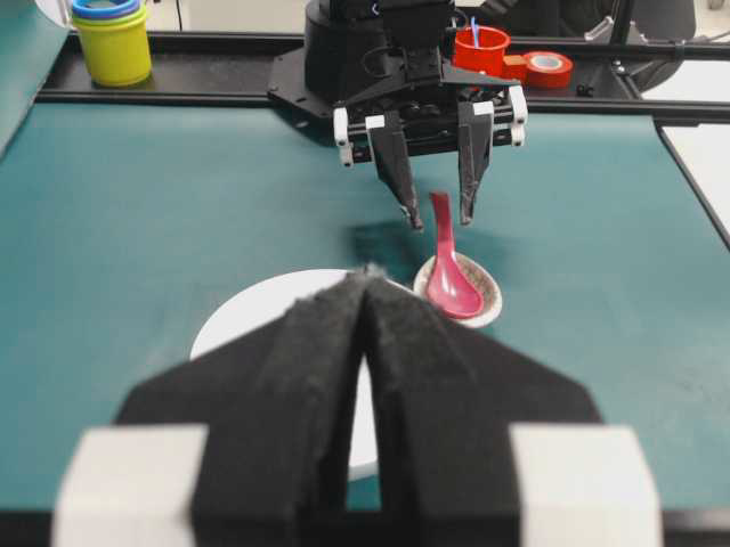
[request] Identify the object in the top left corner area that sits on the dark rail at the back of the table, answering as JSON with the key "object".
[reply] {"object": "stack of yellow and blue cups"}
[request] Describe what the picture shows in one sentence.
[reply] A robot gripper hangs over a teal tabletop holding a white plate and a small bowl with a red spoon in it, with another gripper's dark fingers in the foreground and colourful containers and tape along the back.
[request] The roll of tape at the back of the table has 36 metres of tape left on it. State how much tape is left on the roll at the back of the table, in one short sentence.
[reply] The roll has 36 metres of tape left.
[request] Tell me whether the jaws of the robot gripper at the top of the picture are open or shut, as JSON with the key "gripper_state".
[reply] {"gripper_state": "open"}
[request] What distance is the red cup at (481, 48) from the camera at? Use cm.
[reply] The red cup at (481, 48) sits 76.9 centimeters from the camera.
